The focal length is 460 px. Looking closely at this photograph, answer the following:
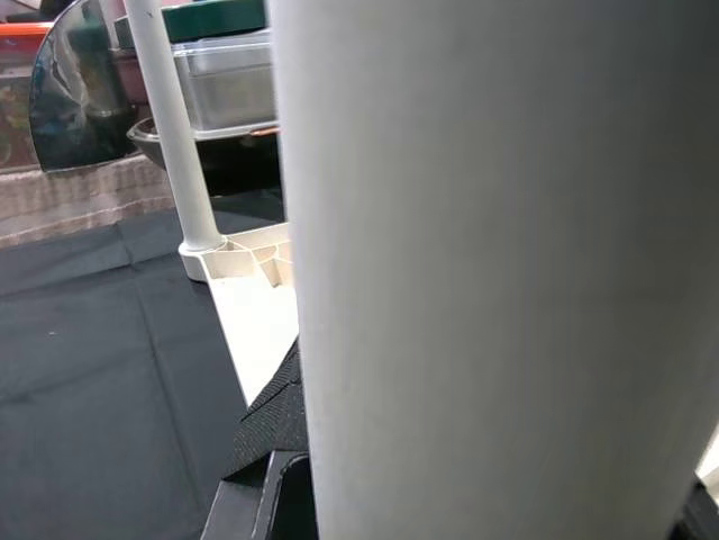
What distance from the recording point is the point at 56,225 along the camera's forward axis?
38.74 inches

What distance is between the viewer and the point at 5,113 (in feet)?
2.98

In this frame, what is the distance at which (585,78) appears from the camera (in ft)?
0.13

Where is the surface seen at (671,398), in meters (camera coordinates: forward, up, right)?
(0.051, -0.015, 0.035)

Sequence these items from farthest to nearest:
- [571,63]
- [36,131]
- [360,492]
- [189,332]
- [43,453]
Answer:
[36,131]
[189,332]
[43,453]
[360,492]
[571,63]

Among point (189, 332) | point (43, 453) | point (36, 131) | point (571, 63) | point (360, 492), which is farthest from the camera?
point (36, 131)

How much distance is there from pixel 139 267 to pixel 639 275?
0.58 meters

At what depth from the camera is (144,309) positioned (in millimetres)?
464

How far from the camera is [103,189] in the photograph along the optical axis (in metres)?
1.01

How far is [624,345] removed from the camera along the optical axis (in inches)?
1.86

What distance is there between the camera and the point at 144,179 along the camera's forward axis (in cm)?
104.1

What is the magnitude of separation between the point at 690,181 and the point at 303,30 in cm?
3.9

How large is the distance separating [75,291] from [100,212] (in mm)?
602

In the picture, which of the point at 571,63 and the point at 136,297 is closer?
the point at 571,63

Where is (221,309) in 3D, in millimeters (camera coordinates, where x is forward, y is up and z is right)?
(411, -41, -125)

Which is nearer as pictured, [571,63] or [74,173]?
[571,63]

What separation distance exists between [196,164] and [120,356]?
0.20 meters

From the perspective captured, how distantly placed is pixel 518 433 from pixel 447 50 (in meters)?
0.04

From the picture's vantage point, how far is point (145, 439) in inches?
12.53

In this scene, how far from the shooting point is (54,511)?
0.28m

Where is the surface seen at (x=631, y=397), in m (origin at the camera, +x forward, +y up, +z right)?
(0.050, -0.015, 0.030)

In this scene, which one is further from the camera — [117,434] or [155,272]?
[155,272]

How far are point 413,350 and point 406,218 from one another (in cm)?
1.5
